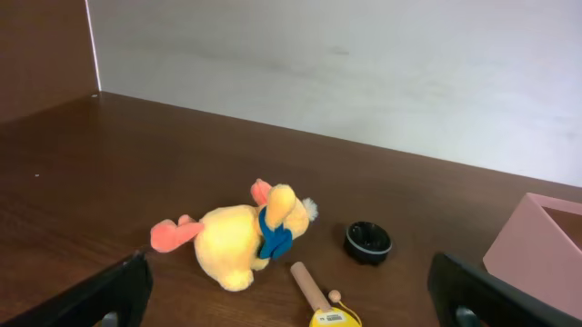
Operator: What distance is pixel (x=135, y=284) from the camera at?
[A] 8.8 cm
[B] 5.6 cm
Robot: A
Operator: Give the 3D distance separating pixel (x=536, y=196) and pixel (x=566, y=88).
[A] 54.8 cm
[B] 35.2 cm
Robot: B
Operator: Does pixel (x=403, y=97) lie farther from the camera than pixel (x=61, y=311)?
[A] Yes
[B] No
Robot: A
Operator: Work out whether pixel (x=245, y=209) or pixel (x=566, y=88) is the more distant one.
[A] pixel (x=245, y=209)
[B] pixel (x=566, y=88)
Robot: B
